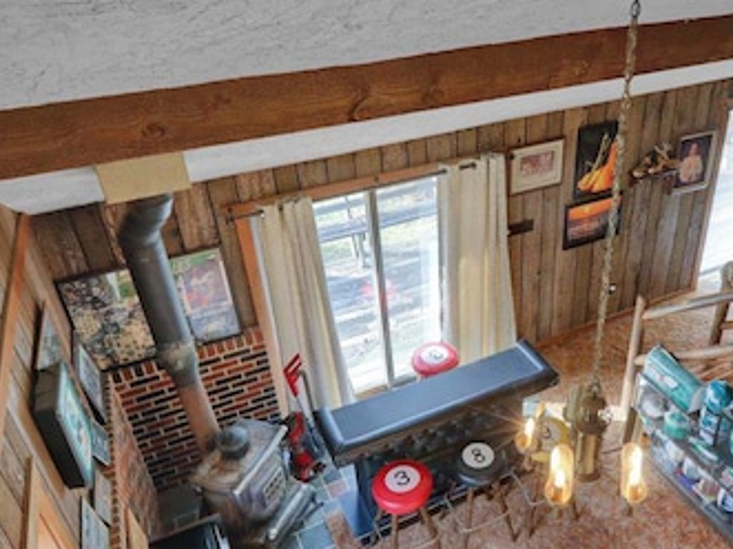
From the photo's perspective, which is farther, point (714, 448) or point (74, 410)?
point (714, 448)

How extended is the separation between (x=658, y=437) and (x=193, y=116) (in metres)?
3.81

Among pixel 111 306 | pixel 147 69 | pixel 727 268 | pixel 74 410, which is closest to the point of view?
pixel 147 69

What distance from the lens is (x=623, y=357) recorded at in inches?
228

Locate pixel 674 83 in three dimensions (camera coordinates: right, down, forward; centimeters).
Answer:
(233, -145, 455)

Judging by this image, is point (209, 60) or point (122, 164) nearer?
point (209, 60)

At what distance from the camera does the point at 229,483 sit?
4109 millimetres

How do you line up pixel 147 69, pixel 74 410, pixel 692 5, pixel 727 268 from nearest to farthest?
pixel 147 69, pixel 692 5, pixel 74 410, pixel 727 268

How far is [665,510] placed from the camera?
4283 mm

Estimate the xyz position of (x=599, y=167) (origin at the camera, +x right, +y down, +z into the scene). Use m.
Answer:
(2.02, -0.93, 5.29)

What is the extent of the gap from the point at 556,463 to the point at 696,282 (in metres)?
5.03

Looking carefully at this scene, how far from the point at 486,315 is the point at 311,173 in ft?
6.40

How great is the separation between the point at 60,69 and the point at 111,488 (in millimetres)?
2401

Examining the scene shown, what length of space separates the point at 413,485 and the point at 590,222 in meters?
2.89

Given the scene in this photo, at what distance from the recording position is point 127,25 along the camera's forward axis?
4.71 ft

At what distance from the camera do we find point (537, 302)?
5801 millimetres

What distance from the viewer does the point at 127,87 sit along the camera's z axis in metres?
1.93

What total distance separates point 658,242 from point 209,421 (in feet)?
14.3

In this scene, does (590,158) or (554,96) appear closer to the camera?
(554,96)

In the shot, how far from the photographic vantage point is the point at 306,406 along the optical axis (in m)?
5.32

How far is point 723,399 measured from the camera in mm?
3517

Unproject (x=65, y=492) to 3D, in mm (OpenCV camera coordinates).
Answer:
(-1161, 867, 2793)

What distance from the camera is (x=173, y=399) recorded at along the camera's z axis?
4.88 m
